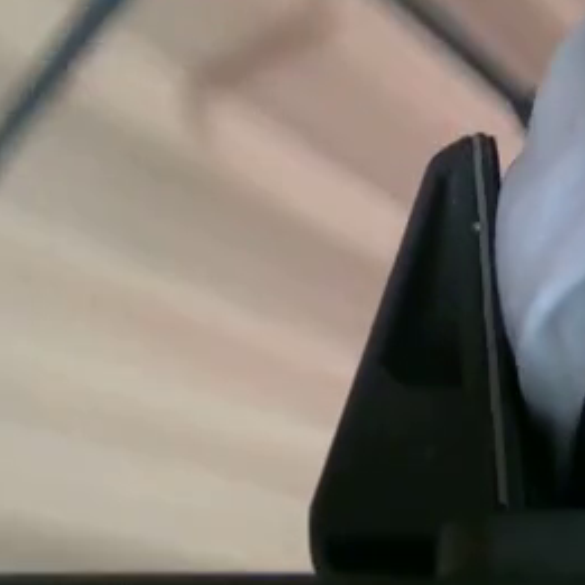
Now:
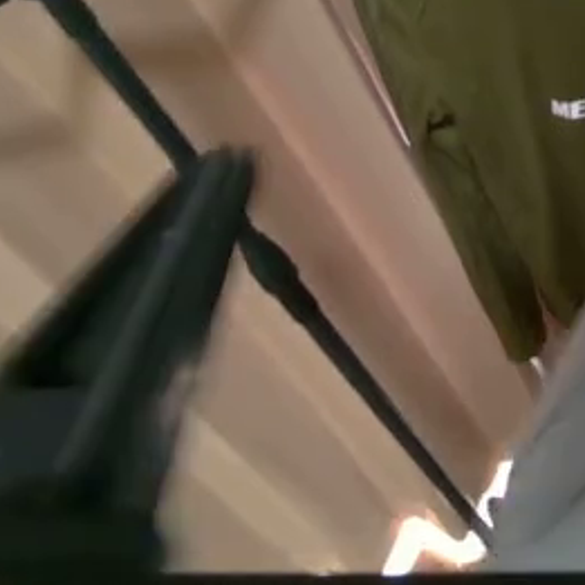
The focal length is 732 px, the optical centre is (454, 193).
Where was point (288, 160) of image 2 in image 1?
[535, 0]
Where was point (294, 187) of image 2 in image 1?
[546, 28]
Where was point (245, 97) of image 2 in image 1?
out of view
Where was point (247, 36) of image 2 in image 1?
out of view
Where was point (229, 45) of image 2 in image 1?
out of view
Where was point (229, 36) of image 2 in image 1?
out of view
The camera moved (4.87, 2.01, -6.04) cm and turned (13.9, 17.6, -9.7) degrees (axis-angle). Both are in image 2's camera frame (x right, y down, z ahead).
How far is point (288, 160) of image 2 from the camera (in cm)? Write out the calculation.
Match in image 1: (535, 0)
Lens distortion: small
Corrected for the turn = (535, 0) rotated by (-13.9, -17.6, 9.7) degrees = (325, 178)
Disparity in x = 325 - 288 = 37 px
Pixels from centre = 325 - 454 = -129 px
Depth = (focal length × move right - pixels from centre × move ahead) / disparity = (732 × 4.87 - (-129) × (-6.04)) / 37 = (3564.84 - 779.16) / 37 = 2785.68 / 37 = 75.3 cm
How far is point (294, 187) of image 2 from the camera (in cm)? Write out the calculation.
Match in image 1: (546, 28)
Lens distortion: small
Corrected for the turn = (546, 28) rotated by (-13.9, -17.6, 9.7) degrees = (331, 207)
Disparity in x = 331 - 294 = 37 px
Pixels from centre = 331 - 454 = -123 px
Depth = (focal length × move right - pixels from centre × move ahead) / disparity = (732 × 4.87 - (-123) × (-6.04)) / 37 = (3564.84 - 742.92) / 37 = 2821.92 / 37 = 76.3 cm
